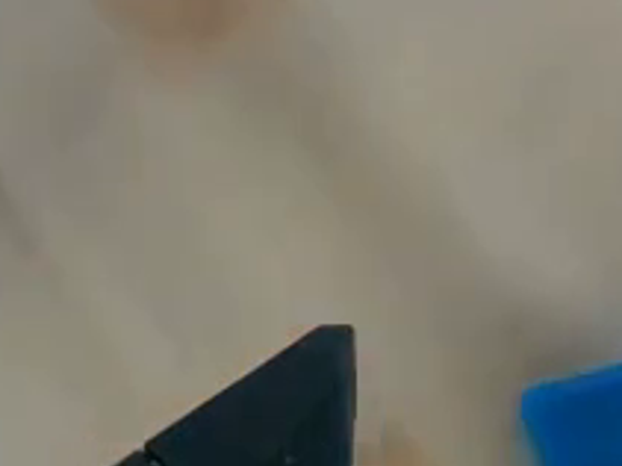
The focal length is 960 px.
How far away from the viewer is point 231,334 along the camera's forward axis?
213 mm

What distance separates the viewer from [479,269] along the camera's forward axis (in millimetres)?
200

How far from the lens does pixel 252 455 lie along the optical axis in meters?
0.075

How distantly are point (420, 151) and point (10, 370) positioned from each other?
0.339 ft

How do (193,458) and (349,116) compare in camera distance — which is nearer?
(193,458)

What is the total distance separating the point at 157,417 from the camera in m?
0.215

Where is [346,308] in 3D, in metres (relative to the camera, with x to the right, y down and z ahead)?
(0.008, 0.016, 0.206)

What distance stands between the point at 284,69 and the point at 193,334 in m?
0.062

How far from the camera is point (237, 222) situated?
0.215m

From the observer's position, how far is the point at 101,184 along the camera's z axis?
0.737ft

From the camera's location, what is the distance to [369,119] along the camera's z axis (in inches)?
8.25

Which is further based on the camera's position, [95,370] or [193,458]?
[95,370]

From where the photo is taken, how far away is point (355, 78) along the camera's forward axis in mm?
212

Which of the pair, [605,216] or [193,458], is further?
[605,216]

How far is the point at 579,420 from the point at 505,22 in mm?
86

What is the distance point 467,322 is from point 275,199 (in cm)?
5.0

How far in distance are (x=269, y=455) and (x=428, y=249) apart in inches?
5.21

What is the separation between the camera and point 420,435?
19.9 cm

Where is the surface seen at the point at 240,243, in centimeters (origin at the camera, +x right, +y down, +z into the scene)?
(-1.4, 0.2, 21.4)

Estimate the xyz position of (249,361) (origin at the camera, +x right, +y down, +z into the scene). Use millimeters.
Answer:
(-12, 27, 211)
